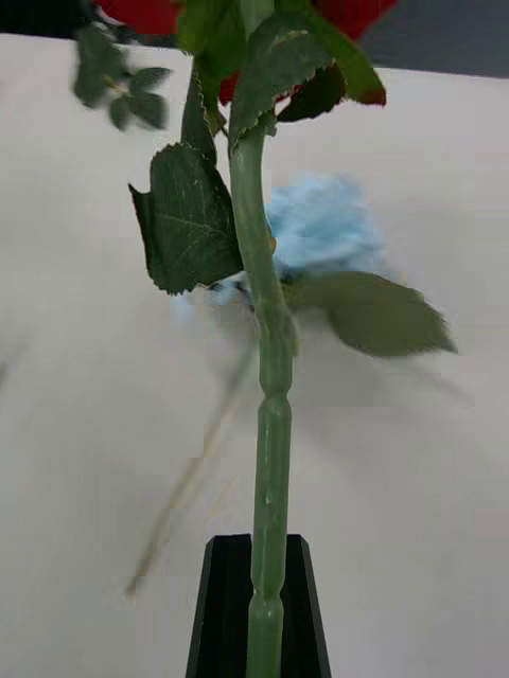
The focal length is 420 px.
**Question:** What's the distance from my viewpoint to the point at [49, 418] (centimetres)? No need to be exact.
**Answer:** 38 centimetres, roughly.

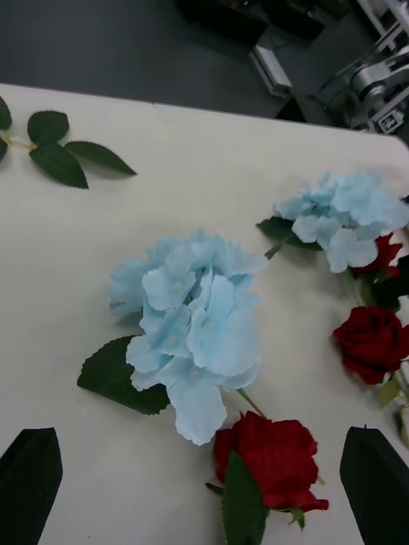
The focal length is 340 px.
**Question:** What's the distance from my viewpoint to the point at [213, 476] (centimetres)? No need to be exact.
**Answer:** 27 centimetres, roughly.

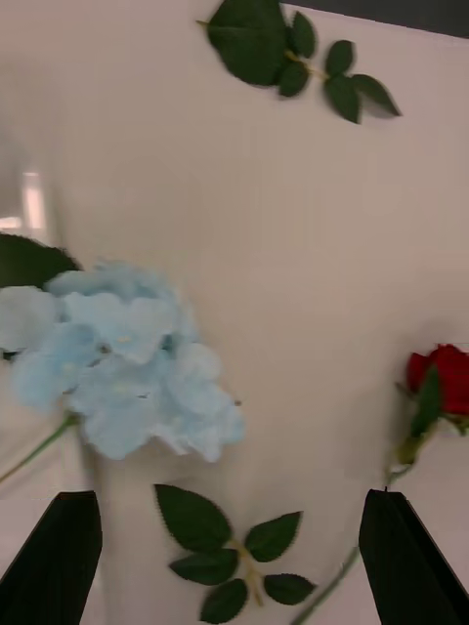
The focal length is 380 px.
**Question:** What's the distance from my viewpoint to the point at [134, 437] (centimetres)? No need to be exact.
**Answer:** 19 centimetres, roughly.

